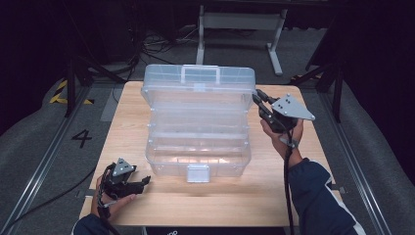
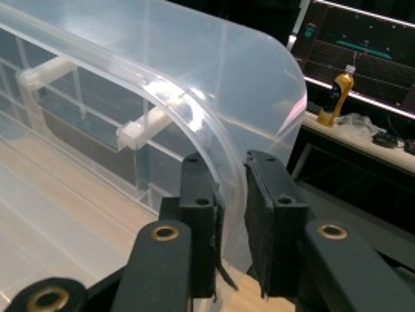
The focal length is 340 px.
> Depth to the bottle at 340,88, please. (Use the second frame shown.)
1.19 metres
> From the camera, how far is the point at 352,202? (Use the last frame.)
1.83 metres
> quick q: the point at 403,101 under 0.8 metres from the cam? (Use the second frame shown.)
No
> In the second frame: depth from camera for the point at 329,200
1.61 metres
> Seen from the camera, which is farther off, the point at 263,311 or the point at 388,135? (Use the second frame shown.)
The point at 388,135
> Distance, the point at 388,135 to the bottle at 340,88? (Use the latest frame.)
0.30 metres
